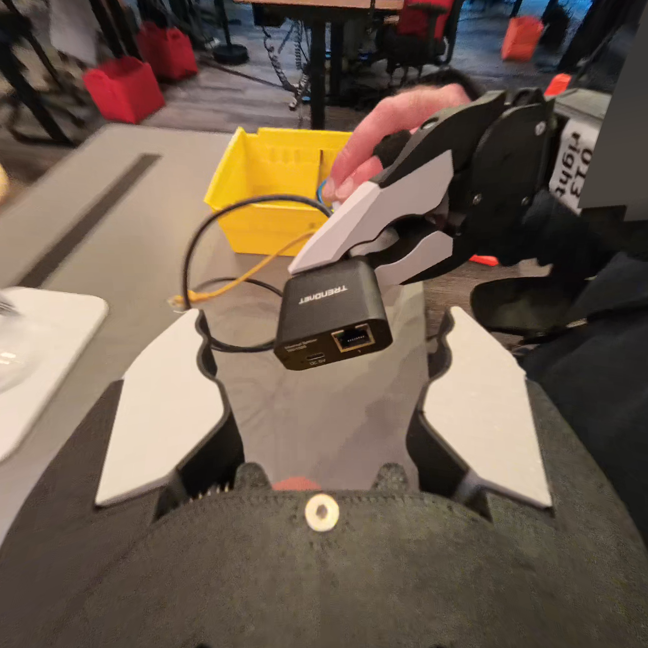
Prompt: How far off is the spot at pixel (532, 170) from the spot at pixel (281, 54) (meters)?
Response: 4.215 meters

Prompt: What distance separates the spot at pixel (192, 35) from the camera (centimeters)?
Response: 288.0 centimeters

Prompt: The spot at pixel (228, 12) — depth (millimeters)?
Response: 4007 millimeters

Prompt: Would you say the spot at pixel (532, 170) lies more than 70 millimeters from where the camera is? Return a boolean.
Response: true

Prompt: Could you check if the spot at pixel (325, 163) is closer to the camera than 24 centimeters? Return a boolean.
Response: false

